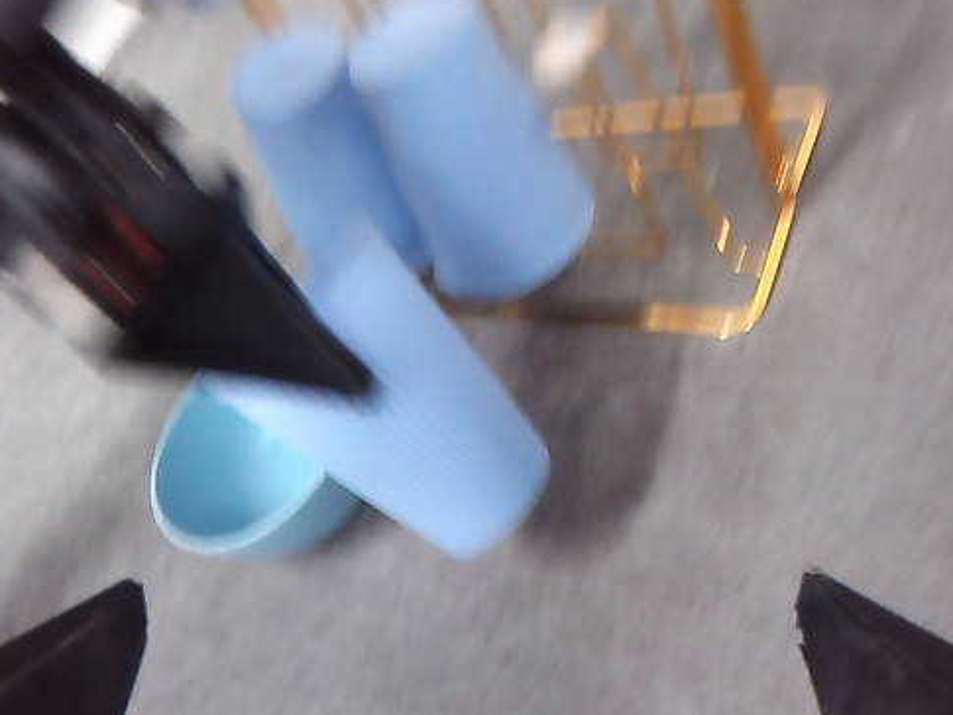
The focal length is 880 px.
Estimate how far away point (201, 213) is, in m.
0.213
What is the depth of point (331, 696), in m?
0.386
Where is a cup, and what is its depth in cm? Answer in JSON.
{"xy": [502, 201], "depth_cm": 37.1}
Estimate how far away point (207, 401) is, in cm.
45.5
